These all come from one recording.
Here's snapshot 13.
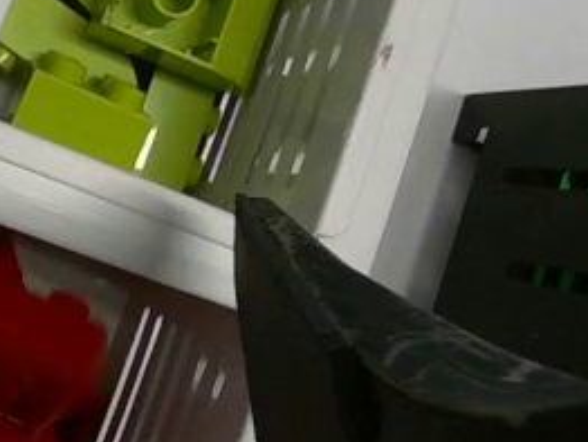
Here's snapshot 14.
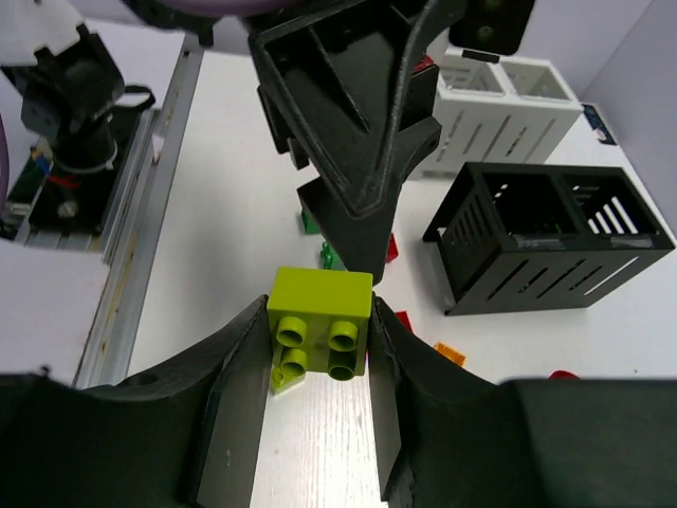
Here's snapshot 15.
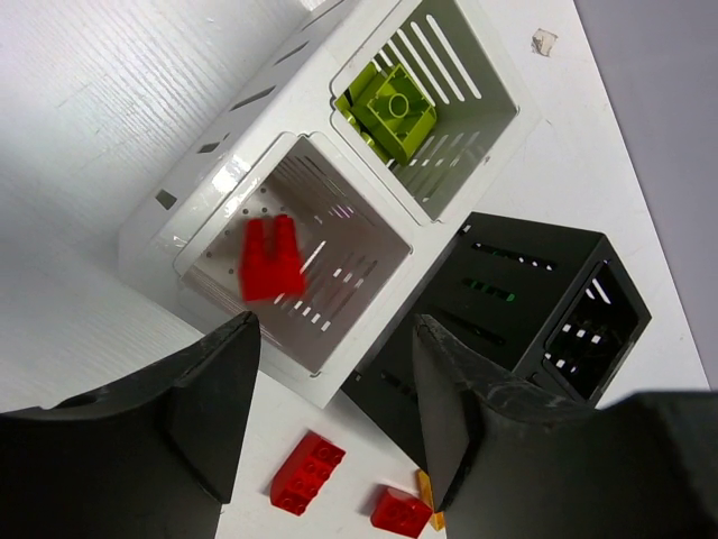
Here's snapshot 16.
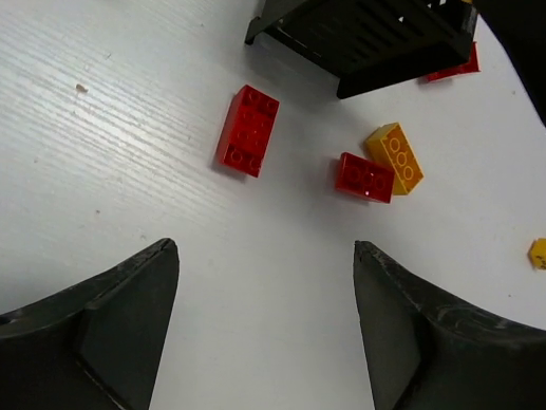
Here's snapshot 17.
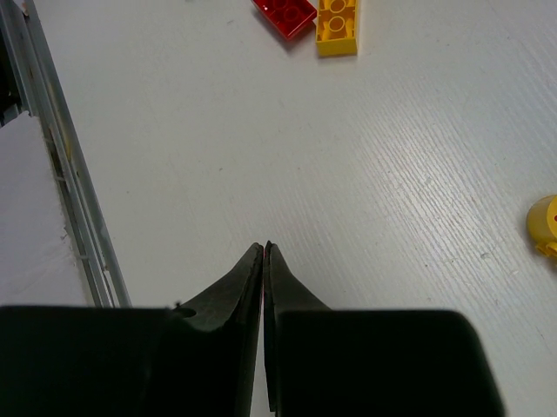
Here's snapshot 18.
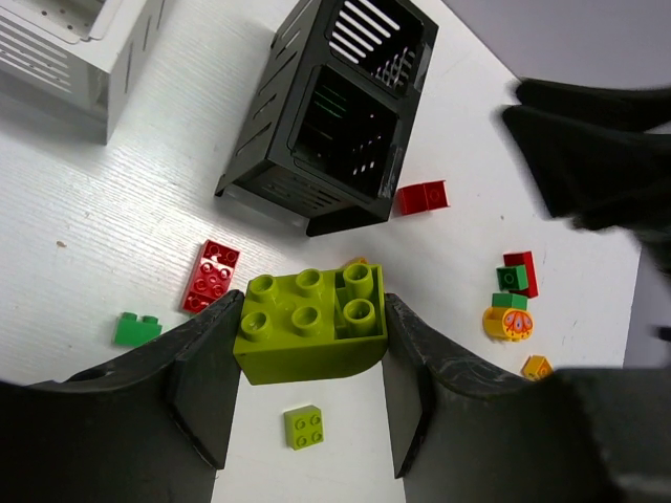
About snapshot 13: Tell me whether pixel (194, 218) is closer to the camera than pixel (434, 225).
Yes.

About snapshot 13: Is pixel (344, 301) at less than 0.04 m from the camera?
No.

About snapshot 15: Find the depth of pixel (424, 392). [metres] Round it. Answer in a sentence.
Looking through the camera, pixel (424, 392) is about 0.12 m away.

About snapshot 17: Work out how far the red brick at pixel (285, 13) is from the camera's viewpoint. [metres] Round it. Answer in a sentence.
Seen from the camera, the red brick at pixel (285, 13) lies at a depth of 0.28 m.

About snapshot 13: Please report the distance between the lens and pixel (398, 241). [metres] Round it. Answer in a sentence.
The z-distance from the camera to pixel (398, 241) is 0.35 m.

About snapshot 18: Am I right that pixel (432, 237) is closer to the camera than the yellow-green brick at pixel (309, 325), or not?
No.

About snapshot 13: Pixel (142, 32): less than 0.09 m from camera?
No.

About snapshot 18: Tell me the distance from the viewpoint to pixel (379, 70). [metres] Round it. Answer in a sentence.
The camera's distance to pixel (379, 70) comes out to 0.39 m.

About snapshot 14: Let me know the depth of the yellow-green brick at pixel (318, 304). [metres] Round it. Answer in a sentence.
Looking through the camera, the yellow-green brick at pixel (318, 304) is about 0.13 m away.

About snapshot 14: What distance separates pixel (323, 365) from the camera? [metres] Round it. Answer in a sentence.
From the lens, pixel (323, 365) is about 0.14 m away.

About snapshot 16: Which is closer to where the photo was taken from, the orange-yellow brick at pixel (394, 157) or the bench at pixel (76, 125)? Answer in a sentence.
Looking at the orange-yellow brick at pixel (394, 157) and the bench at pixel (76, 125), what sits nearer the lens is the bench.

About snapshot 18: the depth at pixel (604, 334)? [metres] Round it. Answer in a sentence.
The estimated depth of pixel (604, 334) from the camera is 0.70 m.

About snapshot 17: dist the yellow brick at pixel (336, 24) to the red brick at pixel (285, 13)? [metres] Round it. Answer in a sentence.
The red brick at pixel (285, 13) lies at a distance from the yellow brick at pixel (336, 24) of about 0.04 m.

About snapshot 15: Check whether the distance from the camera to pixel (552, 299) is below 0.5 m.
Yes.

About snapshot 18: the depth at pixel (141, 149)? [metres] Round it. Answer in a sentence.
By my estimate, pixel (141, 149) is 0.35 m from the camera.

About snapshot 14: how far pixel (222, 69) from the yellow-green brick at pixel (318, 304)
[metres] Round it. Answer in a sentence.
The distance from pixel (222, 69) to the yellow-green brick at pixel (318, 304) is 0.62 m.

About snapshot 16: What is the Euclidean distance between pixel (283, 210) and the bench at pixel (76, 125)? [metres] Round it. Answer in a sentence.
The segment joining pixel (283, 210) and the bench at pixel (76, 125) has a length of 0.17 m.

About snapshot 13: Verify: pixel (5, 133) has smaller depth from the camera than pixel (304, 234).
No.

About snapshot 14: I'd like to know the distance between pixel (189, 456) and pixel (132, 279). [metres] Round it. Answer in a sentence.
In the real scene, pixel (189, 456) and pixel (132, 279) are separated by 0.42 m, point to point.

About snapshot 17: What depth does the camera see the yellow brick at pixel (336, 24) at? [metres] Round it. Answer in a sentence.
Along the camera's viewing axis, the yellow brick at pixel (336, 24) is 0.27 m out.

